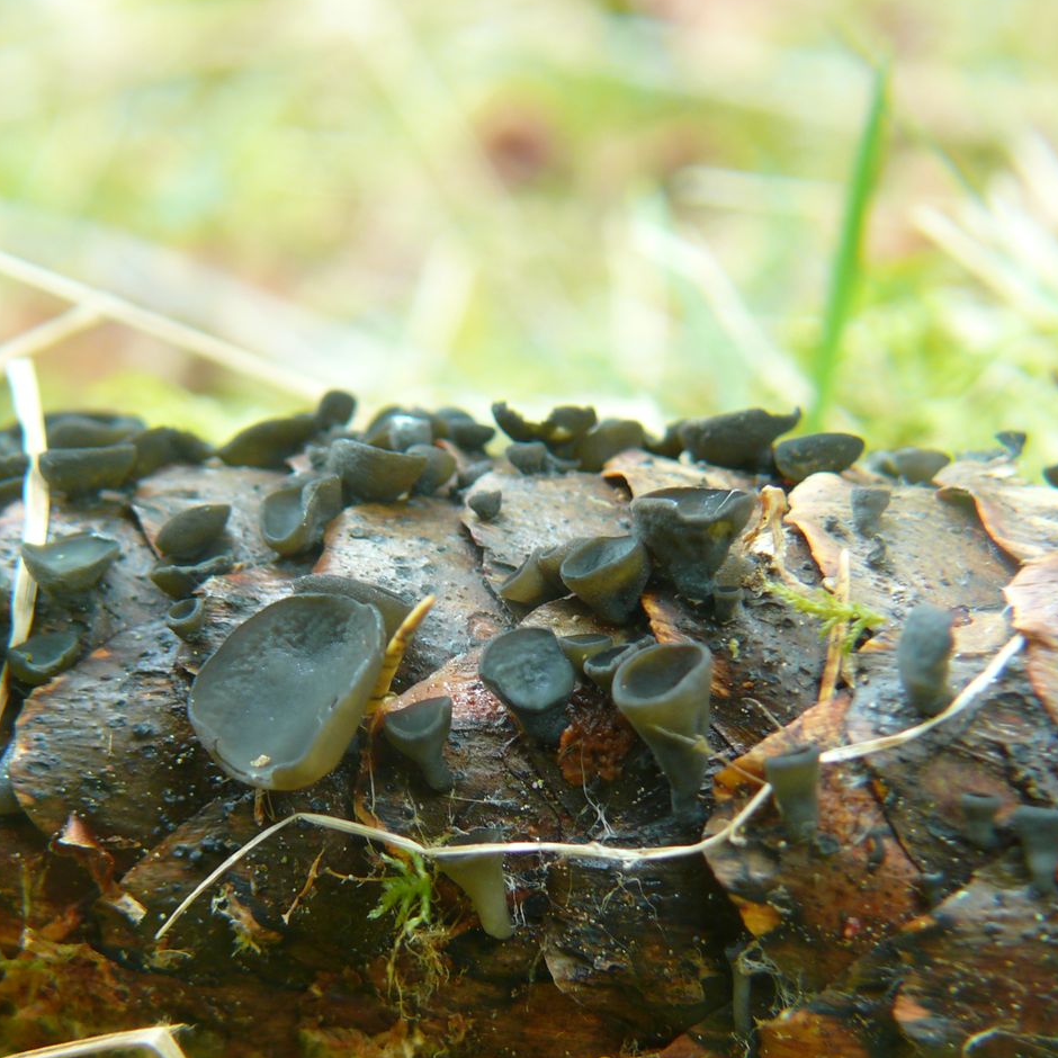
the cup-shaped fungus cap at [288, 689]-the green grass blade at [852, 245] closer to camera: cup-shaped fungus cap
